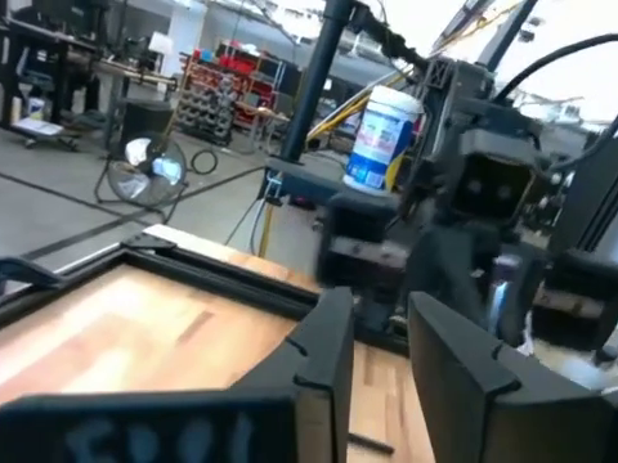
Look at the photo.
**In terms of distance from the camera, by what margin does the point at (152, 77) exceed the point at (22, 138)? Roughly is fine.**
Around 0.7 meters.

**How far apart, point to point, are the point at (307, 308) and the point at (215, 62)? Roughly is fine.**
Around 4.7 meters.

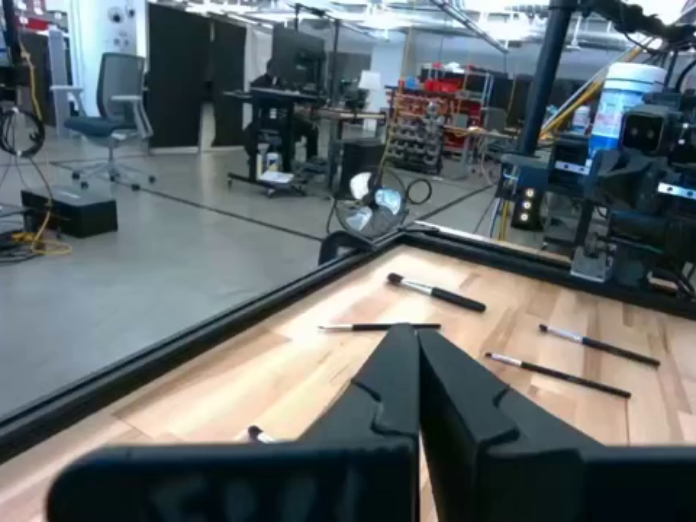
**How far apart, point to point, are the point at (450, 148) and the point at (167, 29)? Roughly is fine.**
Around 2.3 meters.

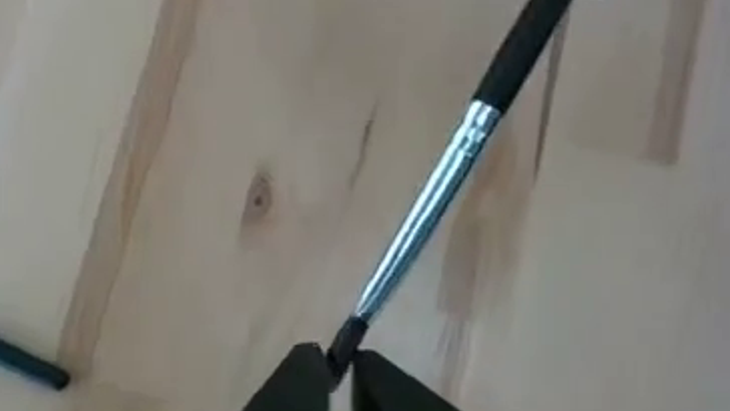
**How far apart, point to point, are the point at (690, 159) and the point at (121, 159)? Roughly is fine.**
Around 0.2 meters.

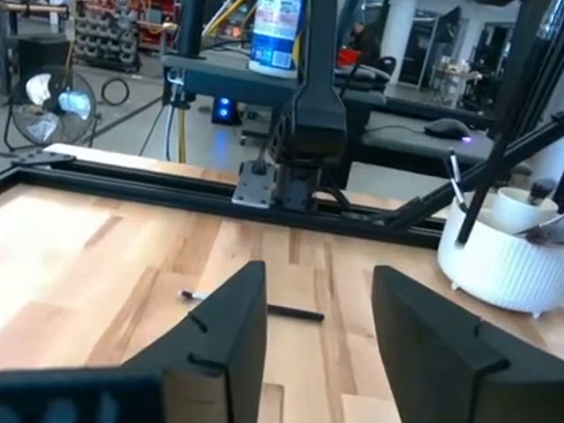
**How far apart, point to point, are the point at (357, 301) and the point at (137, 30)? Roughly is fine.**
Around 5.1 meters.

